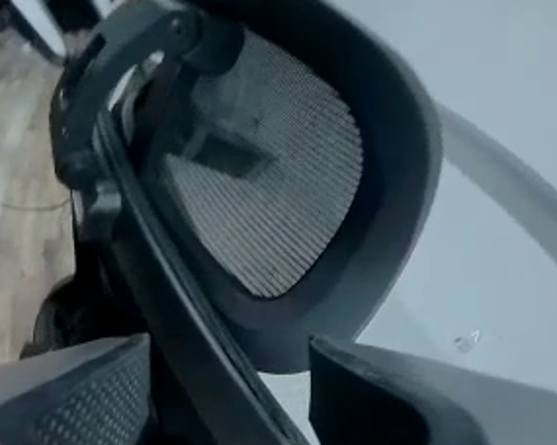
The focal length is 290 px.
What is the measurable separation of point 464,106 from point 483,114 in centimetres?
8.6

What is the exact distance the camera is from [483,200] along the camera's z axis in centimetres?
103.3

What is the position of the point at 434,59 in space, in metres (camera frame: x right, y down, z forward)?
(0.714, -0.694, 1.145)

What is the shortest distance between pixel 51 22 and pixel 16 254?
3.837 ft

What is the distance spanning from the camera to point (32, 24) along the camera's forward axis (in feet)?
0.582

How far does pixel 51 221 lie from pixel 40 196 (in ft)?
0.597

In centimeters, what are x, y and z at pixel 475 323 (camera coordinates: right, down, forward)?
(71.5, 36.7, 98.2)

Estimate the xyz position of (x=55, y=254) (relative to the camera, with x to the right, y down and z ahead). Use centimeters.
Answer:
(-96.0, 16.3, 106.6)

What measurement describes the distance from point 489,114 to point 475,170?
0.221m

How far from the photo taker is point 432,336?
1073 millimetres

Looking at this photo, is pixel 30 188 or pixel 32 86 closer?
pixel 30 188

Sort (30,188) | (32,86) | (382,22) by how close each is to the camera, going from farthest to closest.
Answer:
(32,86)
(382,22)
(30,188)

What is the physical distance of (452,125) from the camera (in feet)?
3.670

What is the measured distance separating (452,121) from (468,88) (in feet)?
0.491

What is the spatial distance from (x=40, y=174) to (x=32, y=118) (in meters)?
0.618

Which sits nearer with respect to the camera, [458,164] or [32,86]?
[458,164]

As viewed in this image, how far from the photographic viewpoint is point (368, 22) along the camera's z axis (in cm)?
137.8

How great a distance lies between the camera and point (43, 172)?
129.4 cm

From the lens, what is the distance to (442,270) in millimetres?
1096

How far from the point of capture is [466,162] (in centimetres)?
109.0

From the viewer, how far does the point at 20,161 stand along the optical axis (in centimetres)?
121.1

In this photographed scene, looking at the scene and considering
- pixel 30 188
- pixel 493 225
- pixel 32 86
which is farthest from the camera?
pixel 32 86
